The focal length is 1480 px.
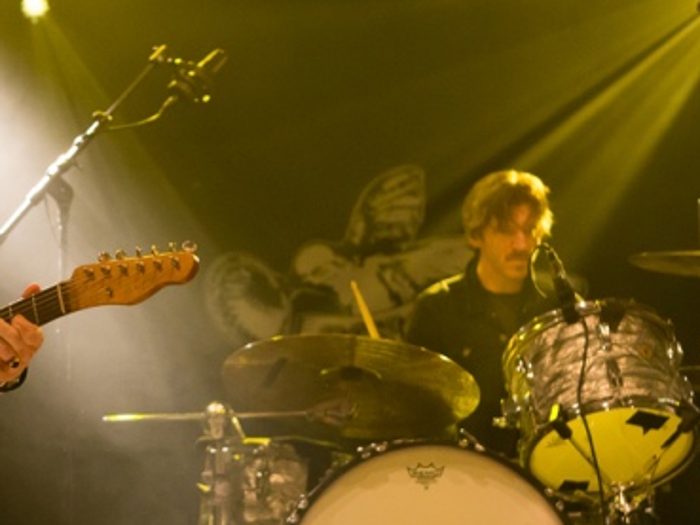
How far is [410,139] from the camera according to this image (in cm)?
742

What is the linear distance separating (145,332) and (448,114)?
1.86 meters

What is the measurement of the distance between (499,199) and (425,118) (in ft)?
3.12

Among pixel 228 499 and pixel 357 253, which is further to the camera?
pixel 357 253

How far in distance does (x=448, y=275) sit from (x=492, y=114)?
2.76ft

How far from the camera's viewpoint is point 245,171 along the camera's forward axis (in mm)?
7315

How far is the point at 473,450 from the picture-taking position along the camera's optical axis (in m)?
4.99

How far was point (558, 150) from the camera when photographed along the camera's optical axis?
7480mm

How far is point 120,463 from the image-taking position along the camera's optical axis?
6963 mm

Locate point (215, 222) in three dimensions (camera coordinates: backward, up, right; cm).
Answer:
(-725, 20, -66)

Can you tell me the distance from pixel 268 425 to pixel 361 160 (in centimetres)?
179

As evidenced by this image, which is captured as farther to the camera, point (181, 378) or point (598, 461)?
point (181, 378)

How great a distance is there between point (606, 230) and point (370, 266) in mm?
1168

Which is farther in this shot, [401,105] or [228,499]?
[401,105]

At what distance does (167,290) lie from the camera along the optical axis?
23.5 ft

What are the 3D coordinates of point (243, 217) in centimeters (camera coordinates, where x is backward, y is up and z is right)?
(-728, 22, -52)

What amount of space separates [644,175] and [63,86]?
9.43 ft

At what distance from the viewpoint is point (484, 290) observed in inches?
263

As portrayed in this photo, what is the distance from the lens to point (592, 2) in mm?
7494

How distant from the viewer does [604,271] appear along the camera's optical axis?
290 inches

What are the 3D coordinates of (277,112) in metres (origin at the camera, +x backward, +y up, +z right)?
(-7.37, 0.74, -0.36)
